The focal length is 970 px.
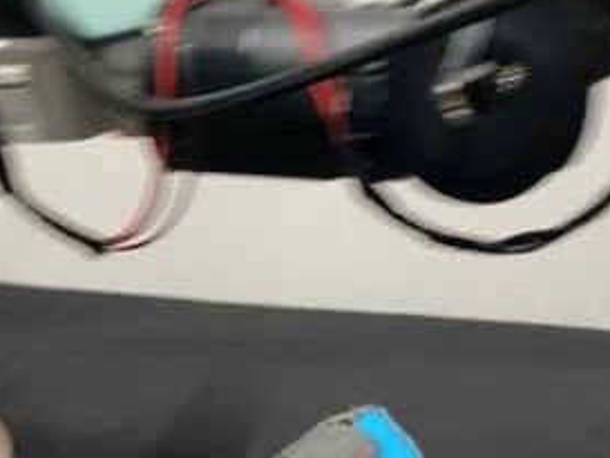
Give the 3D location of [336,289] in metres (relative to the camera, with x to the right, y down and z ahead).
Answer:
(0.024, 0.046, 0.737)

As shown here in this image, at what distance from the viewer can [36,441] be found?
55.1 cm

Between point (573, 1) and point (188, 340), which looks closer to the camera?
point (573, 1)

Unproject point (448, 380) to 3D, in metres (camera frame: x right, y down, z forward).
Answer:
(0.091, 0.097, 0.620)

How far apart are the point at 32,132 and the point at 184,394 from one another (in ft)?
1.002

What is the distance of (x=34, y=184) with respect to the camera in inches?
30.47

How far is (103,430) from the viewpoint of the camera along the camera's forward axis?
0.561m

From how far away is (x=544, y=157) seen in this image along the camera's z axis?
29.9cm

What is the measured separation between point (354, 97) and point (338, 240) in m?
0.426

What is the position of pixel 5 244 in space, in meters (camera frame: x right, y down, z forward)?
(-0.245, 0.013, 0.789)

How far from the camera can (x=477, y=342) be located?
67.5 centimetres

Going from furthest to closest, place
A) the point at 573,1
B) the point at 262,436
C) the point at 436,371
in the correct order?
the point at 436,371 > the point at 262,436 > the point at 573,1

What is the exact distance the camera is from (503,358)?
0.652 m

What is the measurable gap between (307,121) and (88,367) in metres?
0.381

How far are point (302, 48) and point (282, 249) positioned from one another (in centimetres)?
43.9

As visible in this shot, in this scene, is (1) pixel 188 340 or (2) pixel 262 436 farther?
(1) pixel 188 340

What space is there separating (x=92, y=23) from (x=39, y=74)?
0.038m

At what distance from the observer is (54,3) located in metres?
0.283

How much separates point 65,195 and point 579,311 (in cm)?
39.8

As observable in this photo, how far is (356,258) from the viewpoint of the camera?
729 millimetres

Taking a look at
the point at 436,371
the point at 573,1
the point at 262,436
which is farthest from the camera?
the point at 436,371

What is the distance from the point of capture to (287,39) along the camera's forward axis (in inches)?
12.12
